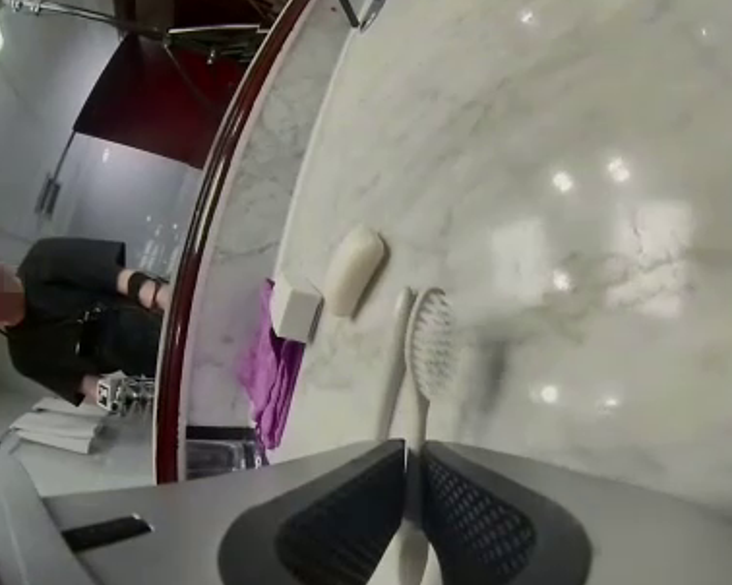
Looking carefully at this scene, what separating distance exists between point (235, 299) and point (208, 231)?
99 mm

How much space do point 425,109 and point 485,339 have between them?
0.150m

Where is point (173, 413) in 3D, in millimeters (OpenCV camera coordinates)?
(-268, 162, 360)

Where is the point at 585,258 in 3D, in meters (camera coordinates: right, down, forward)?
(0.062, -0.010, 0.068)

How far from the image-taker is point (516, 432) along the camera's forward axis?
0.076m

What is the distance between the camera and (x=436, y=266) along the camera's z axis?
12.6 cm

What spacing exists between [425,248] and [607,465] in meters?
0.111

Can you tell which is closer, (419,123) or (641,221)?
(641,221)

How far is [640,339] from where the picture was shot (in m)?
0.052

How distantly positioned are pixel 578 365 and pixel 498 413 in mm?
31

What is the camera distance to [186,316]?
1.215 ft

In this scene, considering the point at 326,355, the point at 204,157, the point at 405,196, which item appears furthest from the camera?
the point at 204,157

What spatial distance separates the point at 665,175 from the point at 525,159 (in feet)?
0.165

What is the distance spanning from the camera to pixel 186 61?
1364 mm

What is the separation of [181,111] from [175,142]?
189 mm

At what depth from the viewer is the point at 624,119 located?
0.060 metres

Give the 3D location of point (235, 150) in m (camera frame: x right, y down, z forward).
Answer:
(-0.191, -0.200, 0.388)

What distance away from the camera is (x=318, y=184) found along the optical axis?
33.4 centimetres

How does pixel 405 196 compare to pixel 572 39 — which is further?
pixel 405 196

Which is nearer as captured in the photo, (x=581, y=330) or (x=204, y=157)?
(x=581, y=330)

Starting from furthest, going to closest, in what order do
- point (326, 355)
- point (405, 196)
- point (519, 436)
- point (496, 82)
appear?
point (326, 355) → point (405, 196) → point (496, 82) → point (519, 436)

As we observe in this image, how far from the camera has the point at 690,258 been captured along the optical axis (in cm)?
4.3

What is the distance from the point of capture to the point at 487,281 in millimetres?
99
